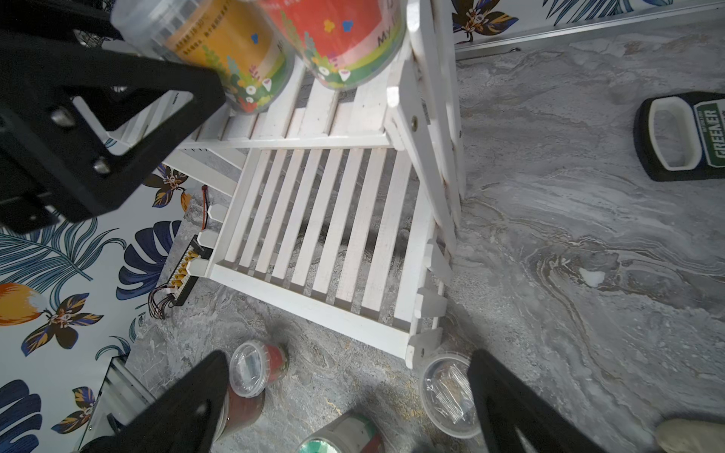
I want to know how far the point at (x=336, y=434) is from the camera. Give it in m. It's 0.287 metres away.
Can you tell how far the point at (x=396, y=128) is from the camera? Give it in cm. About 11.8 centimetres.
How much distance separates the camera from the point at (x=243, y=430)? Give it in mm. It's roughly 411 millimetres from the lens.
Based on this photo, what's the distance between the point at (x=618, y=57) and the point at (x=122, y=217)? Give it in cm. ~96.1 centimetres
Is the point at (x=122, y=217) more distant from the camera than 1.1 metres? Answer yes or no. no
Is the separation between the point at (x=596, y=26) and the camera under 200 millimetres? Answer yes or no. no
